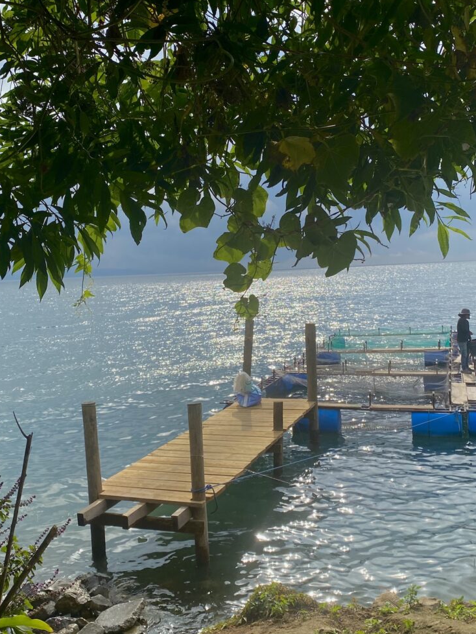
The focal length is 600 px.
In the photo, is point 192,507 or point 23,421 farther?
point 23,421

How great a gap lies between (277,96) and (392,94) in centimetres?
60

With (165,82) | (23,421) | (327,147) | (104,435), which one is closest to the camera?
(327,147)

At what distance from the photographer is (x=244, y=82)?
2.04 meters

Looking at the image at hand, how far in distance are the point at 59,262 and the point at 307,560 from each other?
10.5 metres

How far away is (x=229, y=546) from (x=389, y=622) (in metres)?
5.98

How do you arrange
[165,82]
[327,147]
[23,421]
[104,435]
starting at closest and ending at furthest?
[327,147]
[165,82]
[104,435]
[23,421]

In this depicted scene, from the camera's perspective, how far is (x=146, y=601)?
998 cm

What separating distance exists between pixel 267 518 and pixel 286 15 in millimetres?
12379

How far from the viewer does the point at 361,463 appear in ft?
55.1

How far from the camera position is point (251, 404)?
54.5 ft

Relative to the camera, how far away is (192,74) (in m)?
2.13

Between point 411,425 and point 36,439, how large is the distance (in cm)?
1463

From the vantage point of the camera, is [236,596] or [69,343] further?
[69,343]

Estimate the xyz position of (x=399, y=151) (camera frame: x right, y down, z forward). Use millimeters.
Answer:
(391, -401, 1441)

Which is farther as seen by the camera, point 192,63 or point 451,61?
point 192,63

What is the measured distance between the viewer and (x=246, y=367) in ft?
61.2

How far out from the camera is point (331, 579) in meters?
10.2

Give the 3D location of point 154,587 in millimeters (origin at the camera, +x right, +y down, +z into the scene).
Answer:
(-1474, 4744, 10509)

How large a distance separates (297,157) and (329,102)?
459 millimetres

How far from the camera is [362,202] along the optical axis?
1.75 m

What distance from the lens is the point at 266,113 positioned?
1778 millimetres

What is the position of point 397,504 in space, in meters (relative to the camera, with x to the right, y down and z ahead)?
(3.64, 4.27, 13.63)
